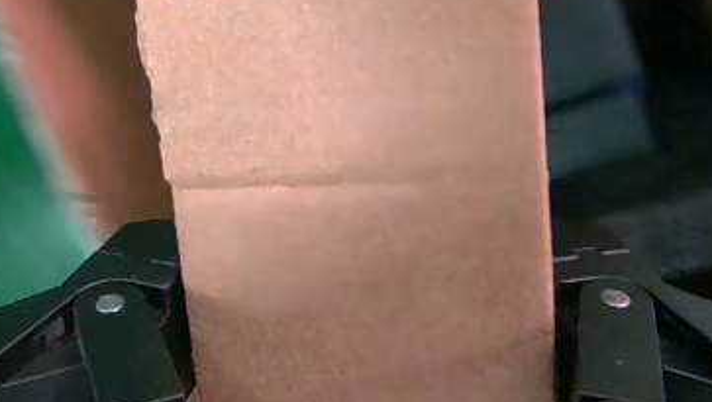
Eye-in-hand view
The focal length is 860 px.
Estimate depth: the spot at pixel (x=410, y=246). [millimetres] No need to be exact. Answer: About 125 mm.
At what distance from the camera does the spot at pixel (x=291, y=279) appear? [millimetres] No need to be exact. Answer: About 129 mm.
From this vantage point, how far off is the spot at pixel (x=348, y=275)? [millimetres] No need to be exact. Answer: About 127 mm.
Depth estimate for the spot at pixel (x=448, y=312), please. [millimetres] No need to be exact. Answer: About 127 mm.
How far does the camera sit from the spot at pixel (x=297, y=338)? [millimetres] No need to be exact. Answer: About 131 mm.
